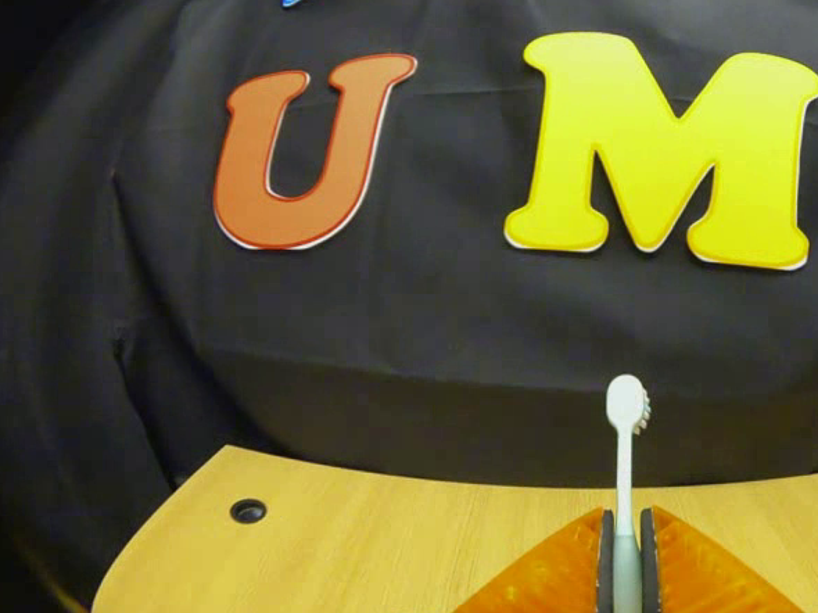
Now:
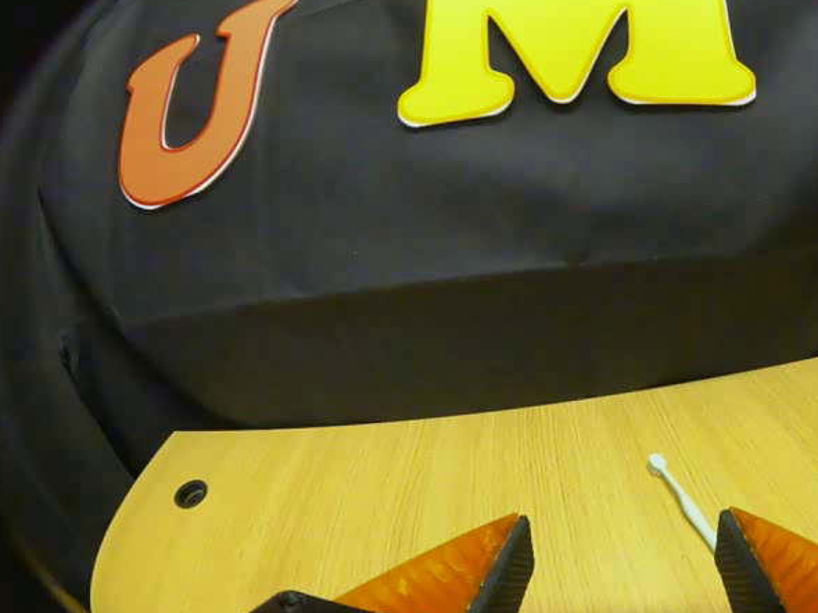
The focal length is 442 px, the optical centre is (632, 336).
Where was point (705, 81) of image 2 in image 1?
[767, 245]
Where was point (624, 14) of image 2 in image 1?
[712, 170]
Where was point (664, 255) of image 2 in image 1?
[705, 386]
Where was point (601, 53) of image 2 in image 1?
[686, 207]
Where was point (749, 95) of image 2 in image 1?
[801, 261]
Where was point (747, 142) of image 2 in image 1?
[791, 304]
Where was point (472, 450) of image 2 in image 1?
[520, 520]
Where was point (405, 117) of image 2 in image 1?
[510, 236]
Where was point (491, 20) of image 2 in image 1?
[597, 155]
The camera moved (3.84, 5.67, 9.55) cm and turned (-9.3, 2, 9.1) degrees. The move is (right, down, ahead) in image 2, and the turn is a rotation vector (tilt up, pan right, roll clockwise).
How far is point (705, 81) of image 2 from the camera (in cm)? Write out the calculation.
In image 1: (767, 245)
Lens distortion: too large to triangulate
Estimated depth ~ 34.3 cm
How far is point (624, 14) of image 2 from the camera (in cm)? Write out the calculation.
In image 1: (712, 170)
Lens distortion: too large to triangulate
Estimated depth ~ 30.4 cm
